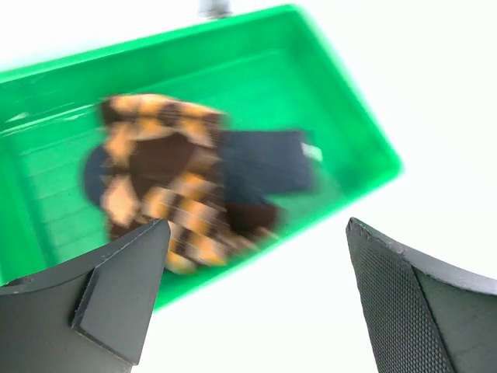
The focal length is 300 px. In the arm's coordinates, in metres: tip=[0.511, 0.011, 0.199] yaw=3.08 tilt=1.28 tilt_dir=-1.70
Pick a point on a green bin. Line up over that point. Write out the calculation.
Green bin: at (262, 66)
Going straight down, the gripper lands at: (226, 261)
Error right in the image ≈ 0.044 m
Error up in the image ≈ 0.259 m
Image right, in the arm's axes = (cos(yaw), sin(yaw)) = (cos(3.08), sin(3.08)) = (-0.998, 0.062)
Image up, in the arm's axes = (-sin(yaw), cos(yaw)) = (-0.062, -0.998)
Move = error right · image right + error up · image up = 0.044 · (-0.998, 0.062) + 0.259 · (-0.062, -0.998) = (-0.060, -0.256) m
New position = tip + move = (0.511, 0.011) + (-0.060, -0.256) = (0.451, -0.245) m
Distance to move = √((-0.060)² + (-0.256)²) = 0.263 m
Lined up before moving (within 0.02 m)? 0.263 ≥ 0.02, so no
